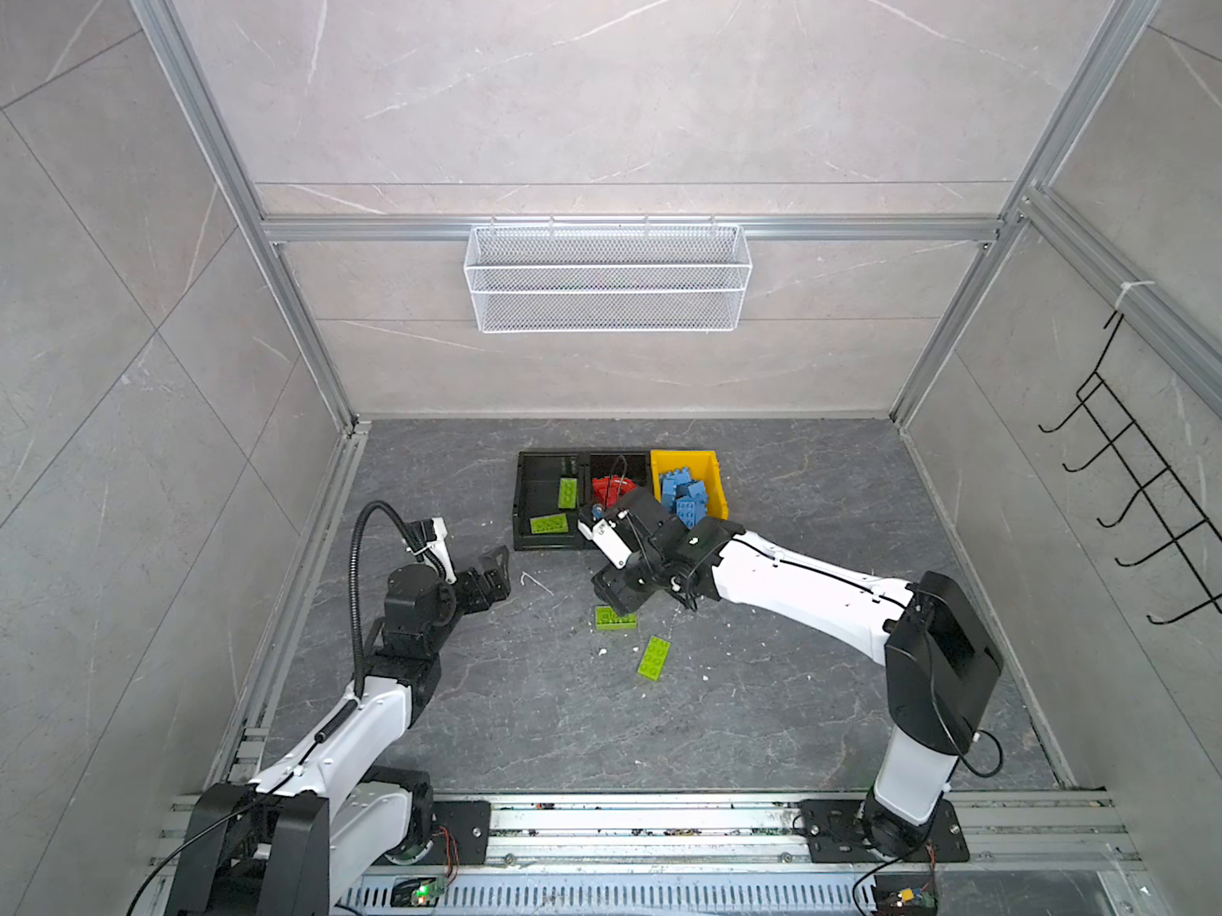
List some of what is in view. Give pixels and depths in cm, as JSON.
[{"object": "aluminium rail front", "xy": [648, 855], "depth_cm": 74.1}, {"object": "black wire hook rack", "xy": [1095, 394], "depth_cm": 78.6}, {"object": "white wire mesh basket", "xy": [535, 289], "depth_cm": 102.5}]
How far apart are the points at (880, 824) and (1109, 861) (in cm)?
34.6
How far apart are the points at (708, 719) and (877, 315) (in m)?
0.780
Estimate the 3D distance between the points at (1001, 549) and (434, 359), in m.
1.079
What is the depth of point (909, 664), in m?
0.453
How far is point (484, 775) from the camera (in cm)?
79.8
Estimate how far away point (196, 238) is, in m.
0.821
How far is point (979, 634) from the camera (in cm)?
49.6
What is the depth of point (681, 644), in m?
0.918
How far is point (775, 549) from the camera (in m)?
0.583
